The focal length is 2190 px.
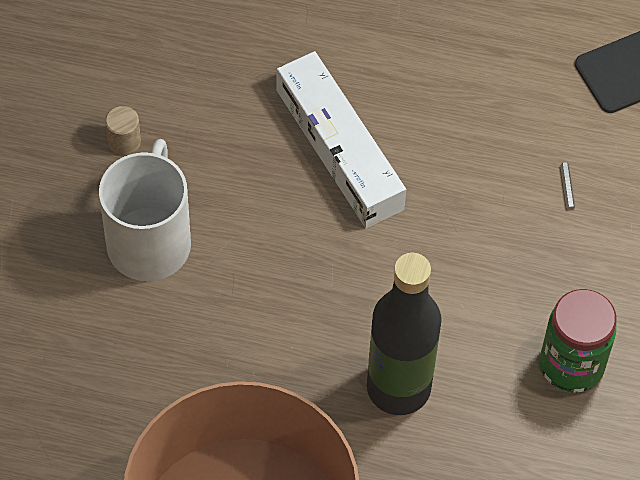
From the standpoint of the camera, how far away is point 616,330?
1965mm

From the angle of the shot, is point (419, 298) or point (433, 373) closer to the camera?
point (419, 298)

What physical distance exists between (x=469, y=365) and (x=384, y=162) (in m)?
0.213

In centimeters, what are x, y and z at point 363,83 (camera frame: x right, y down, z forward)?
(4.3, -15.6, 218.4)

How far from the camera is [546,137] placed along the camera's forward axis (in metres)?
2.158

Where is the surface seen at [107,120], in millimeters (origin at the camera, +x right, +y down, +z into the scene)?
(-204, -115, 2108)

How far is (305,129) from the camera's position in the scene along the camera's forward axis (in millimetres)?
2143

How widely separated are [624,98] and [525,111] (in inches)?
3.89

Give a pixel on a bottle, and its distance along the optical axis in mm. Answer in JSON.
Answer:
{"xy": [404, 340], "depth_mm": 1883}

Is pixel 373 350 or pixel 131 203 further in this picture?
pixel 131 203

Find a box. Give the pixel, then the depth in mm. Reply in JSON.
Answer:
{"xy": [341, 139], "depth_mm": 2103}

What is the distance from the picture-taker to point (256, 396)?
1.916 metres

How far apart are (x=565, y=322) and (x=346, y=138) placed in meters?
0.302

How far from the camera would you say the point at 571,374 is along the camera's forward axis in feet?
6.519

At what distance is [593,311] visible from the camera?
1.952 m

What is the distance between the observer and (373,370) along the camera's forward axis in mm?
1963

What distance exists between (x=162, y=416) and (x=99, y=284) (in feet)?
0.749

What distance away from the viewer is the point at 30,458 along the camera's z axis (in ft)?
6.510

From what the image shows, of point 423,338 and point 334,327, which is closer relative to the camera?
point 423,338
